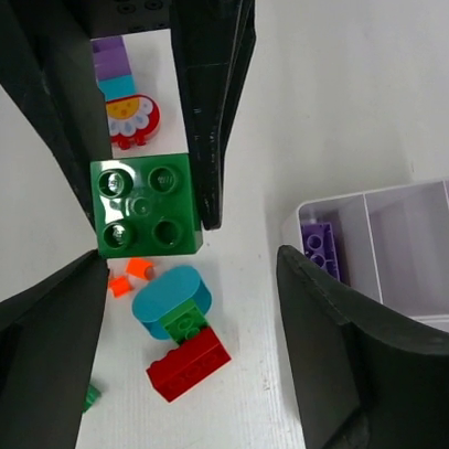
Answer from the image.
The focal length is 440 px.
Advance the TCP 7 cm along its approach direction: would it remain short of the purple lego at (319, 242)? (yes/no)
Yes.
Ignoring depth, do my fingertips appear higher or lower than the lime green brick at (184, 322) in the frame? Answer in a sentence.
The fingertips are higher in the frame.
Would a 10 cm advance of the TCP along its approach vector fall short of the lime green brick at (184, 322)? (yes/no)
No.
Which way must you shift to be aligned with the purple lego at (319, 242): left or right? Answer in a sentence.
Pretty sure it's right.
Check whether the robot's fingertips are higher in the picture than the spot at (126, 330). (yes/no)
Yes.
